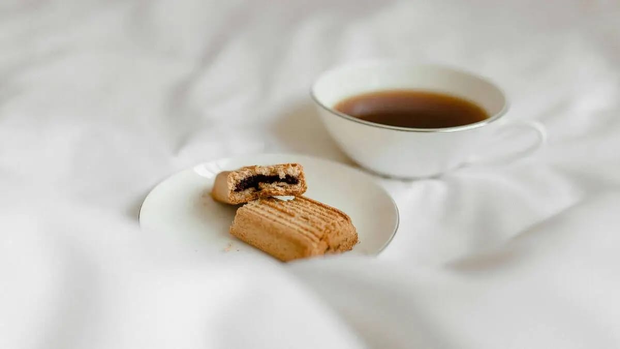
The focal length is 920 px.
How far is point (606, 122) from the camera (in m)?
0.58
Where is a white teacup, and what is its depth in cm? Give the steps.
Position in the image: (415, 141)
Endpoints: (316, 104), (545, 137)
Size in the image = sqrt((545 - 316)^2 + (137 - 104)^2) = 231 px
Physical size: about 12.8 cm
Distance from the camera = focal length * physical size / size in the image = 920 * 12.8 / 231 = 51.0 cm
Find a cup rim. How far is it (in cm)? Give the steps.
Position in the image: (412, 129)
Endpoints: (310, 88), (507, 105)
Size in the image = sqrt((507 - 310)^2 + (105 - 88)^2) = 198 px
Physical size: about 10.7 cm
Distance from the camera = focal length * physical size / size in the image = 920 * 10.7 / 198 = 49.7 cm
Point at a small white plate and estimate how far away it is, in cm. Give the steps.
Position in the image: (216, 217)
Endpoints: (140, 208), (393, 200)
Size in the image = sqrt((393 - 140)^2 + (208 - 200)^2) = 253 px
Physical size: about 13.0 cm
Distance from the camera = focal length * physical size / size in the image = 920 * 13.0 / 253 = 47.3 cm
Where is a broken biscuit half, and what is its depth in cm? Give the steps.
Position in the image: (259, 183)
Endpoints: (212, 189), (304, 177)
Size in the image = sqrt((304 - 212)^2 + (189 - 177)^2) = 93 px
Physical size: about 4.8 cm
Distance from the camera = focal length * physical size / size in the image = 920 * 4.8 / 93 = 47.5 cm
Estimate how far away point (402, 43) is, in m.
0.66
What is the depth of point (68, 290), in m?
0.40
